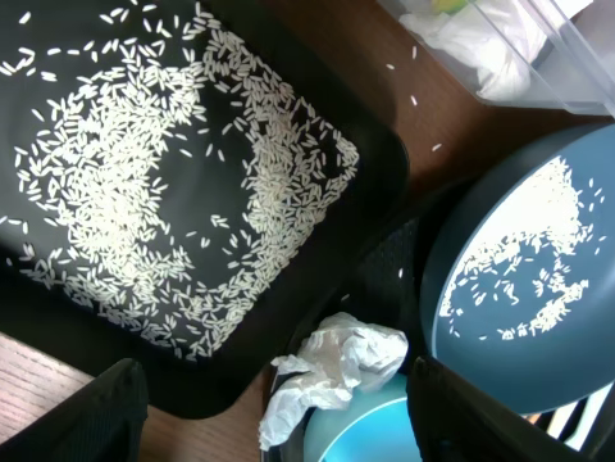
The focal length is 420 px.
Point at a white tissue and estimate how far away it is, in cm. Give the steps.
Location: (354, 352)
Endpoints: (304, 341), (342, 408)
Size in pixels = √((342 − 304)² + (408 − 341)²) = 77 px
True size ≈ 4.6 cm
Depth = focal length × true size ÷ size in pixels = 420 × 4.6 ÷ 77 = 25.1 cm
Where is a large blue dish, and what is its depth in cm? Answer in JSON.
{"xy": [538, 371], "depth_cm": 30.2}
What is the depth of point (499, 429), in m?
0.061
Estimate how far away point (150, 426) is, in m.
0.264
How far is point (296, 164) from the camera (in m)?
0.236
